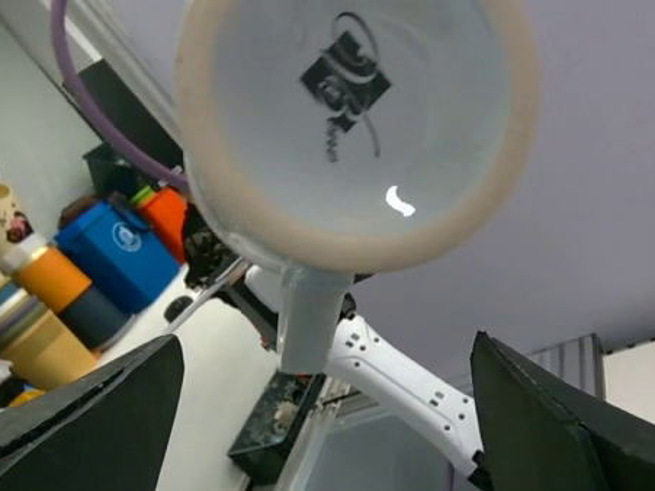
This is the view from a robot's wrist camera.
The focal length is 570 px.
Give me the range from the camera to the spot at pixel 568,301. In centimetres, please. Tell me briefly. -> From the viewpoint of this photo, the spot at pixel 568,301 is 76.9 cm away.
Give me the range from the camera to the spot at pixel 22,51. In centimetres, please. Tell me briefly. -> From the viewpoint of this photo, the spot at pixel 22,51 is 289.5 cm away.
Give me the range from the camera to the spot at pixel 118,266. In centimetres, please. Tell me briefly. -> From the viewpoint of this photo, the spot at pixel 118,266 is 257.4 cm away.
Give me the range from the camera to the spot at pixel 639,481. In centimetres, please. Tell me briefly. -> From the viewpoint of this photo, the spot at pixel 639,481 is 6.0 cm away.
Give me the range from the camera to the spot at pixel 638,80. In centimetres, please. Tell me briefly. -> From the viewpoint of this photo, the spot at pixel 638,80 is 59.9 cm away.
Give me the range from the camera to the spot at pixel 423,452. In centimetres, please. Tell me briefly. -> From the viewpoint of this photo, the spot at pixel 423,452 is 83.1 cm away.
